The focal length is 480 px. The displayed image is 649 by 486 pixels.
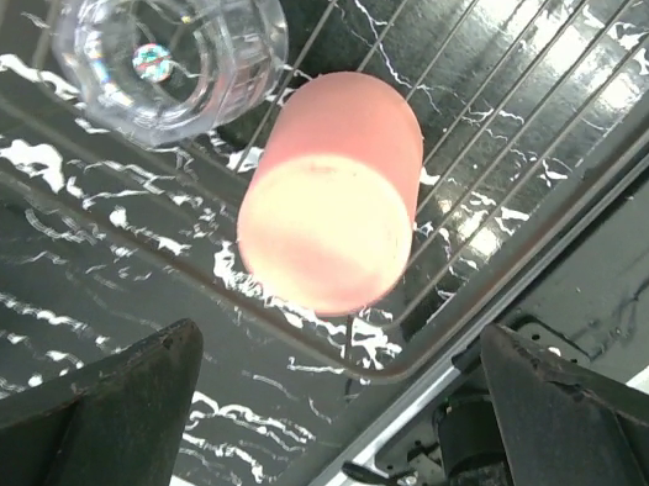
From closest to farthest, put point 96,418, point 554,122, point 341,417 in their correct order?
point 96,418 < point 554,122 < point 341,417

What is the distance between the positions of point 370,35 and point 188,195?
15.6cm

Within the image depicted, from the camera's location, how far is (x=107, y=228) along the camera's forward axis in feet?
1.138

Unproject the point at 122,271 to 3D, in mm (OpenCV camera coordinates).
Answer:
(-149, 22, 362)

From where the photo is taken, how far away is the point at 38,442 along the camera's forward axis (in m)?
0.070

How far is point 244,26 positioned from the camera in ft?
0.652

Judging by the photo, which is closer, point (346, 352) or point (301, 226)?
point (301, 226)

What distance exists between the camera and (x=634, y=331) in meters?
0.343

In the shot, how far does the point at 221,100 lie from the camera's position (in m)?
0.191

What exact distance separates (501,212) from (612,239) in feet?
0.262

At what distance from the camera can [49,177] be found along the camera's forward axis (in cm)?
33.3

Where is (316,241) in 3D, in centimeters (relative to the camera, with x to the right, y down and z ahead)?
(-0.3, -0.1, 16.5)

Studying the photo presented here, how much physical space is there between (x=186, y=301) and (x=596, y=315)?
0.306m

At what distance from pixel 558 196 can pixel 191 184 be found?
0.242 meters

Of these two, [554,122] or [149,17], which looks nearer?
[149,17]

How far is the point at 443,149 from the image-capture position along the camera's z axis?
30.2 centimetres

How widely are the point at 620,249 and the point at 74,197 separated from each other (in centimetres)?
37.6

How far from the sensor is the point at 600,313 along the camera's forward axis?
340mm

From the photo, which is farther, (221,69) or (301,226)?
(221,69)

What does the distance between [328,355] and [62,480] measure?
0.314 meters

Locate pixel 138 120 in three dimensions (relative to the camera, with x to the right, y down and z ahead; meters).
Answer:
(-0.073, -0.048, 0.195)

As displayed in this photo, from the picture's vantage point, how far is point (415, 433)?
0.409m

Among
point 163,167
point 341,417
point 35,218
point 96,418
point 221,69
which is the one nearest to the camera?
point 96,418
